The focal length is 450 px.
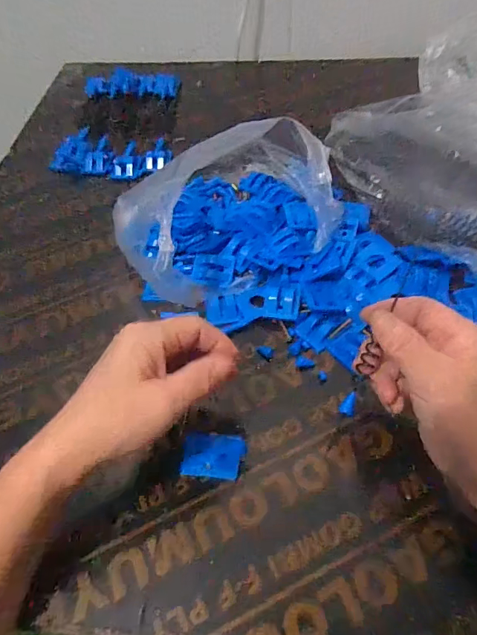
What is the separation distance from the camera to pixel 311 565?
0.31 m

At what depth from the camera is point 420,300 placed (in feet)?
1.02

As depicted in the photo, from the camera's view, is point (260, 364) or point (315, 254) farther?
point (315, 254)

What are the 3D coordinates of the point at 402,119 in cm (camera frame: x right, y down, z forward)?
(18.7, -22.7, 51.0)

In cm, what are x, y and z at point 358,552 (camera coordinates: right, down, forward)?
(8.3, 16.3, 31.1)

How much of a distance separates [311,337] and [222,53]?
57.4 centimetres

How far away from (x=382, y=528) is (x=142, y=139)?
54.6cm

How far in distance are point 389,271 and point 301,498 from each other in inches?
9.17

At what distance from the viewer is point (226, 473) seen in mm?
346

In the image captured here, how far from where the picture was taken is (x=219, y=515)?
33.1 cm

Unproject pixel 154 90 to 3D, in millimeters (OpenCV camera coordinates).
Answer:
(-129, -350, 690)

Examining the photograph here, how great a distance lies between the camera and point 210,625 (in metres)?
0.29

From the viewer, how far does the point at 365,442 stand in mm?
357

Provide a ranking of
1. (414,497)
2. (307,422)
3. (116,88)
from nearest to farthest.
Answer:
(414,497), (307,422), (116,88)

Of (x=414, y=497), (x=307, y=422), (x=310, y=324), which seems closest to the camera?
(x=414, y=497)

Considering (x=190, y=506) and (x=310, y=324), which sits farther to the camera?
(x=310, y=324)

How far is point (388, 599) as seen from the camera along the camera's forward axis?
0.29 metres

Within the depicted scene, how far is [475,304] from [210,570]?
32.4 centimetres

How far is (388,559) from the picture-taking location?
0.31 meters

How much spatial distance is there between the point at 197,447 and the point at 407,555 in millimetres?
168

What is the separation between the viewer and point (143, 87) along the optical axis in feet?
2.29

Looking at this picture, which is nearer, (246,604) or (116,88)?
(246,604)

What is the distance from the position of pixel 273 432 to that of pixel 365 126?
0.38 metres
